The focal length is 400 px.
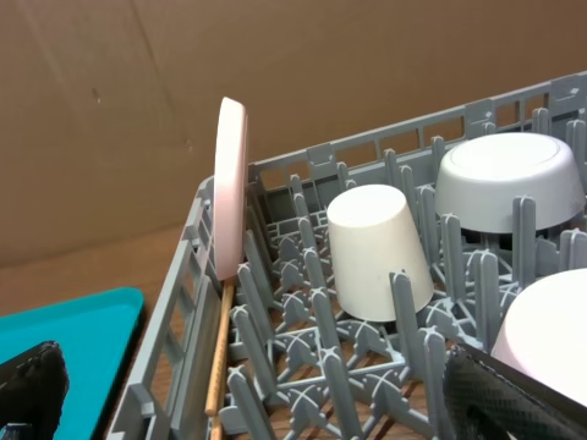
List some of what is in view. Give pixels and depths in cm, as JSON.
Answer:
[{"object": "plate", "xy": [230, 185], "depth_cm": 31.8}, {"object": "thin wooden stick", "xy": [220, 355], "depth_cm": 30.9}]

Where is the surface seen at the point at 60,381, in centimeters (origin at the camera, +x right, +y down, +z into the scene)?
(-5.5, 3.8, 8.8)

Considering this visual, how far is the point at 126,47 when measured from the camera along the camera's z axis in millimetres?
517

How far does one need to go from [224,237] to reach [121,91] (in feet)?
1.141

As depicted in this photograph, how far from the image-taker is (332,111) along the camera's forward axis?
1.874 feet

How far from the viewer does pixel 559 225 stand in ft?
1.102

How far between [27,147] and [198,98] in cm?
28.6

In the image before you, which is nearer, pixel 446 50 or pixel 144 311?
pixel 144 311

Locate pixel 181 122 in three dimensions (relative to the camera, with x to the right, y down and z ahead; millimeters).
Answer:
(-165, -143, 568)

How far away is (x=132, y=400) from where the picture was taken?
0.209 metres

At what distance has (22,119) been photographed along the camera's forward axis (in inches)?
21.86

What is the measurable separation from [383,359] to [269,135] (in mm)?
375

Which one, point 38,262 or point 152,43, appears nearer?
point 152,43

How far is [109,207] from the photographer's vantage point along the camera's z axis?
0.628m

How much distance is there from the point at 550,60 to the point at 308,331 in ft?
1.627

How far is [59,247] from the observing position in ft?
2.170

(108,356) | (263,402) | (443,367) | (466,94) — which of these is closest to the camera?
(443,367)

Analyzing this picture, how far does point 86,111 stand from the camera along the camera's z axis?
0.554m
